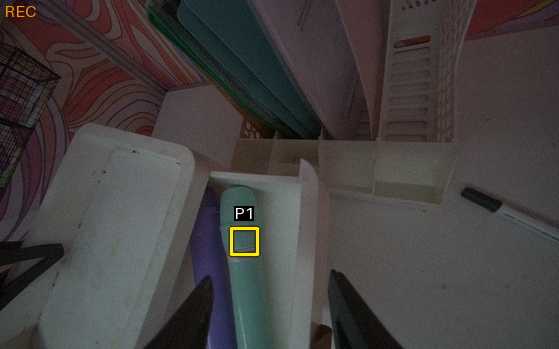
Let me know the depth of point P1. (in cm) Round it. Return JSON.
{"answer_cm": 19}

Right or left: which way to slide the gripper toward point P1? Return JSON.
{"answer": "left"}

